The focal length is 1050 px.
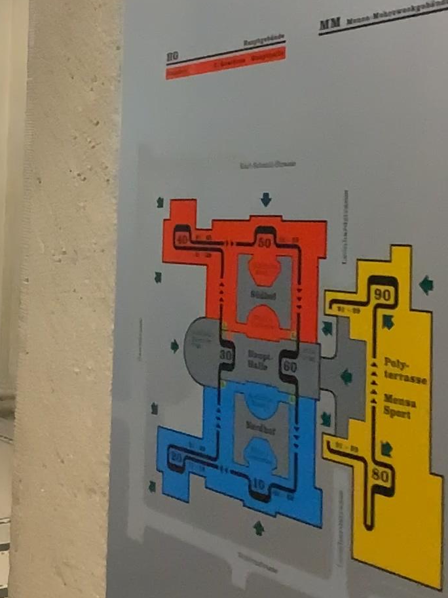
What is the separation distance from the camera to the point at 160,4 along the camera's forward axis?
887mm

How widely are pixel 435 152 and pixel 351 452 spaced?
21 cm

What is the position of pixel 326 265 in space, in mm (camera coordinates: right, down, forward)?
(71, -24, 739)

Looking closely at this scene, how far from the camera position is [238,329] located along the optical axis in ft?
2.68

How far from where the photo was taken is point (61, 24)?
1042mm

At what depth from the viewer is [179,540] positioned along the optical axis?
0.88 metres

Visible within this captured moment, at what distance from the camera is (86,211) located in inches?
39.5

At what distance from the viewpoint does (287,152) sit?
769mm

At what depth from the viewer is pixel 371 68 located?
0.70 metres

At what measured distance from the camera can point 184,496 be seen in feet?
2.86

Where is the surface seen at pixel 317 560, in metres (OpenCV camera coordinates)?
(0.06, 0.18, 0.75)

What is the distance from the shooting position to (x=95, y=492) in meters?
0.99

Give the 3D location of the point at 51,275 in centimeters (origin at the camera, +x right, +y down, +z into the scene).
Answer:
(-17, -2, 105)
